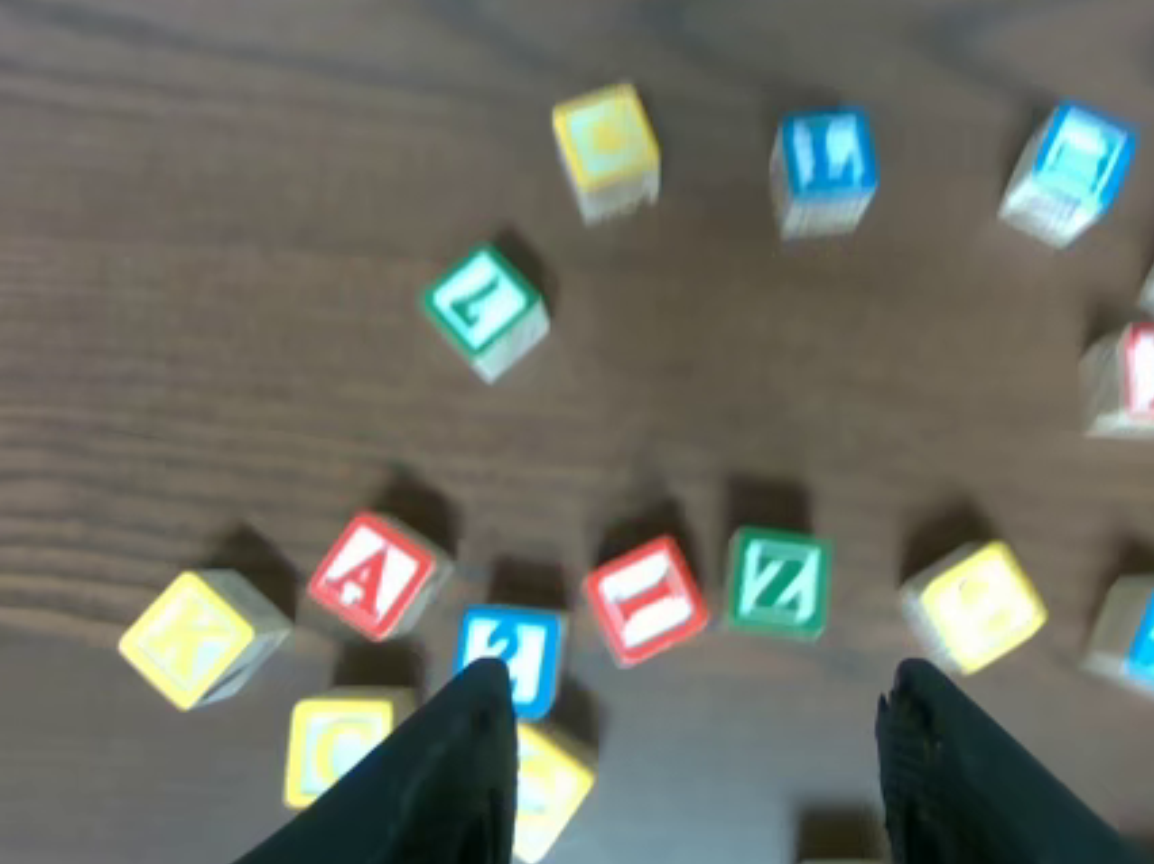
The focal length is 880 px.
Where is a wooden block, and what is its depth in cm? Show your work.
Location: (605, 136)
Opposite edges: (589, 96), (630, 211)
Span in pixels = √((630 − 589)² + (211 − 96)²) = 122 px
Real span ≈ 4.2 cm
Depth = focal length × real span ÷ span in pixels = 880 × 4.2 ÷ 122 = 30.3 cm
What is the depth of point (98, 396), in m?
0.307
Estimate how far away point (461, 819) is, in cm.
8.0
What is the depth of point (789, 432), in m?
0.316
